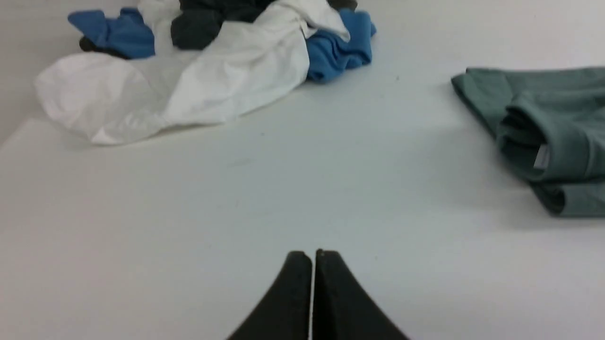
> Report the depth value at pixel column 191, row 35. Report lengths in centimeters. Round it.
About 51 centimeters.
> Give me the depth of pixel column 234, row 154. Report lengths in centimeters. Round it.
About 39 centimeters.
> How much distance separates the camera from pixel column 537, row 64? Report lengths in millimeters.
About 504 millimeters.
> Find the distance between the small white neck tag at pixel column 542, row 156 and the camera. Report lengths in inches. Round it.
About 13 inches.
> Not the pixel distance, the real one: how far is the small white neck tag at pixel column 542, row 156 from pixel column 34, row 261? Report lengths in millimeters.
About 375 millimeters.
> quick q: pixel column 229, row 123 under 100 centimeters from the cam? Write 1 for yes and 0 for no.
1
